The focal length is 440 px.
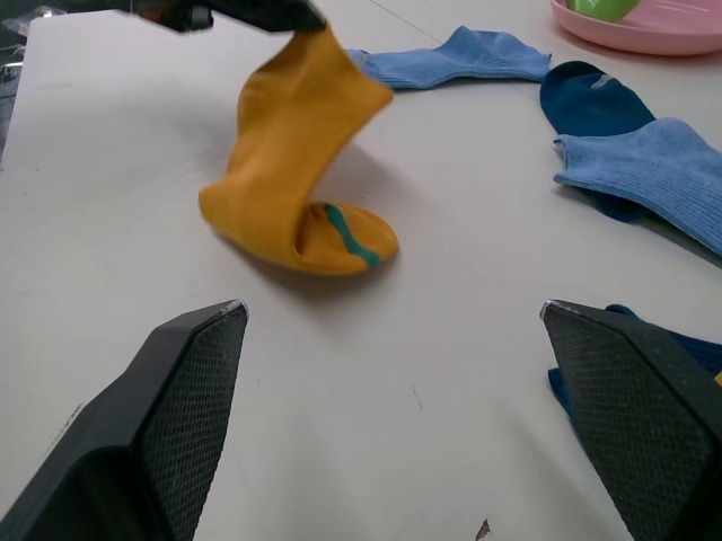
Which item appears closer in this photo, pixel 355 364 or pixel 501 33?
pixel 355 364

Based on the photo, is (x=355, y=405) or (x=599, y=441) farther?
(x=355, y=405)

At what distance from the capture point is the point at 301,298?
0.663 feet

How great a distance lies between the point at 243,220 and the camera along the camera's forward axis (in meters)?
0.199

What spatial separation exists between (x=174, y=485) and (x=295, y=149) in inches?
6.95

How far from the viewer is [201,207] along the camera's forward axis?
8.87 inches

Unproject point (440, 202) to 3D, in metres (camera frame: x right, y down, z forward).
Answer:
(0.047, -0.041, 0.253)

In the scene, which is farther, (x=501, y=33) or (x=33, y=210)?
(x=501, y=33)

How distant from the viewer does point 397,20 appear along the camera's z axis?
1.604 feet

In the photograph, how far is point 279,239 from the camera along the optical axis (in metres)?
0.187

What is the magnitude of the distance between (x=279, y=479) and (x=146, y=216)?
0.564 ft

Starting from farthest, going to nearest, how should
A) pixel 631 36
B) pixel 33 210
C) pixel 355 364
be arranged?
pixel 631 36
pixel 33 210
pixel 355 364

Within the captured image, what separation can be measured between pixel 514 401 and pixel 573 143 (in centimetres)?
19.5

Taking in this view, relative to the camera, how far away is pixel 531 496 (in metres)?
0.143

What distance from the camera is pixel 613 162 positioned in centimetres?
26.3

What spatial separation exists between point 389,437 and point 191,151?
23.6cm

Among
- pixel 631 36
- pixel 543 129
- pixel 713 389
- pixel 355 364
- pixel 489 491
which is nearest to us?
pixel 713 389

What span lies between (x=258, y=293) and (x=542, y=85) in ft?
0.965

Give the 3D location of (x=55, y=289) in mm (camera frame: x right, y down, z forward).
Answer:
(-145, 7, 211)

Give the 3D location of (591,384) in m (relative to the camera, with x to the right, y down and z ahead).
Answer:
(0.046, 0.022, 0.085)

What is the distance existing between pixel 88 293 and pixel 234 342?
152 mm

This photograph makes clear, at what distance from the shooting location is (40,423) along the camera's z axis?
0.163 m

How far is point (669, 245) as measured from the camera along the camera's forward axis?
0.757 ft
